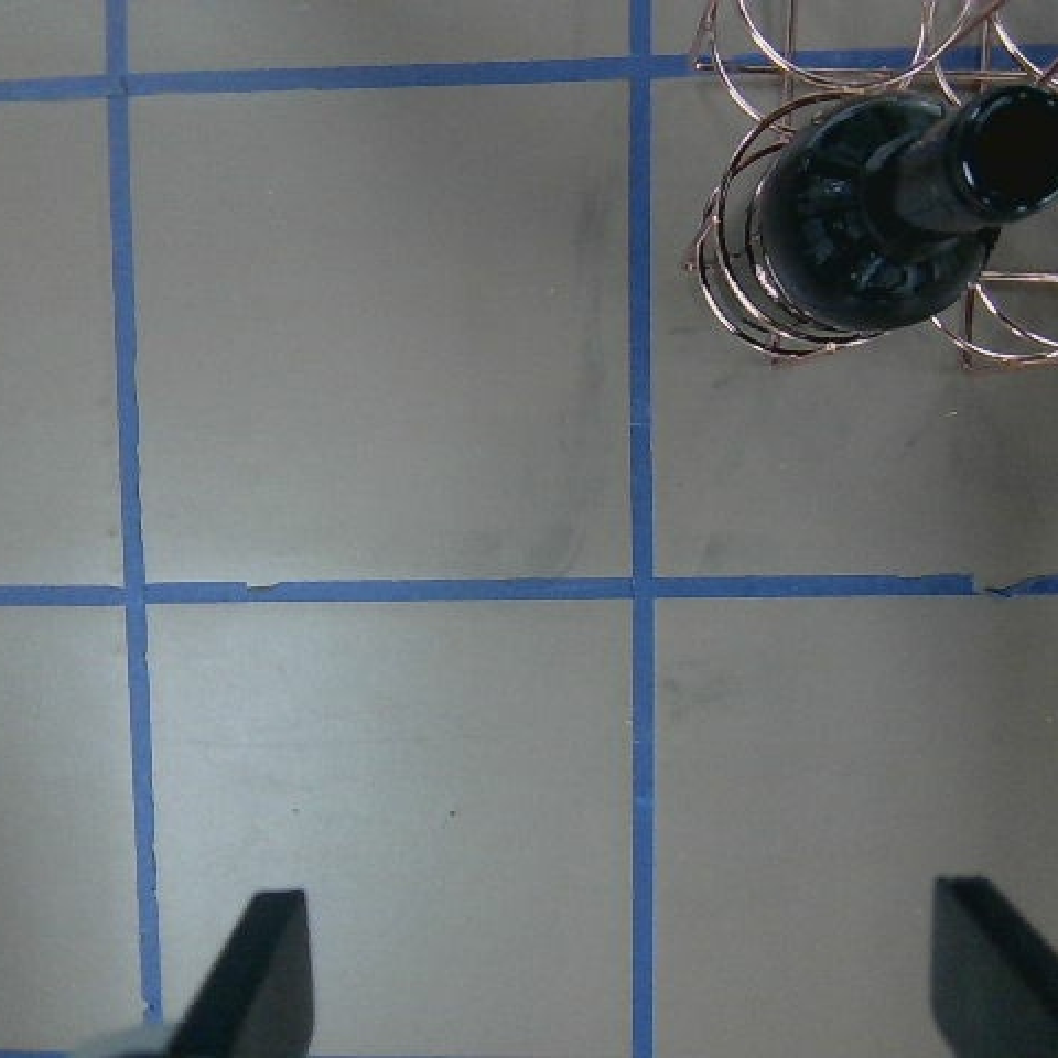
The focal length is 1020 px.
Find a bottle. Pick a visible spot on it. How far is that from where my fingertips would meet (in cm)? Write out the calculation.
Where the fingertips would meet: pixel (615, 905), depth ≈ 16.0 cm
Bottle: pixel (882, 203), depth ≈ 27.2 cm
Forward = object depth - fingertip depth = 27.2 - 16.0 = 11.2 cm
Right of the fingertips ≈ 7.9 cm
Down from the fingertips ≈ -14.5 cm
Total distance = sqrt(forward^2 + right^2 + down^2) = sqrt(11.2^2 + 7.9^2 + (-14.5)^2) = 20.0 cm
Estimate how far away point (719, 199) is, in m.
0.35
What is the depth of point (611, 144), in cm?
46.4
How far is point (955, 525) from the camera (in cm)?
47.2
